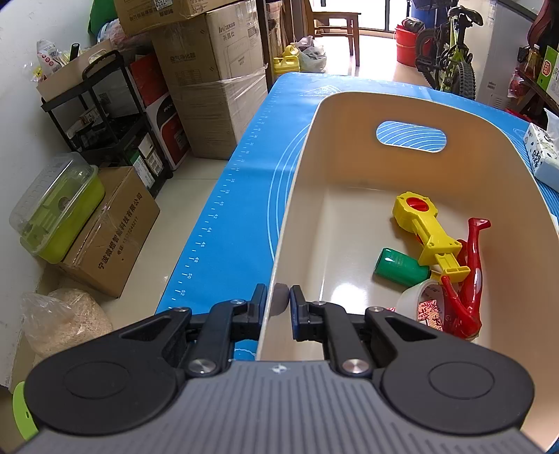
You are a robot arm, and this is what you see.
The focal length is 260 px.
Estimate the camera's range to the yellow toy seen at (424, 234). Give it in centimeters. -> Around 21.0 centimeters.
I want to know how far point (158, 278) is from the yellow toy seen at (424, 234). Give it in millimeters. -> Around 778 millimeters.
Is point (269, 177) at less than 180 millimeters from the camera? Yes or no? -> No.
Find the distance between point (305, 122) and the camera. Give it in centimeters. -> Around 39.4 centimeters.
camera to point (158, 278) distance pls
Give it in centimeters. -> Around 76.4 centimeters.
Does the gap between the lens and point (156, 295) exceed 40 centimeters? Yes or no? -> Yes.
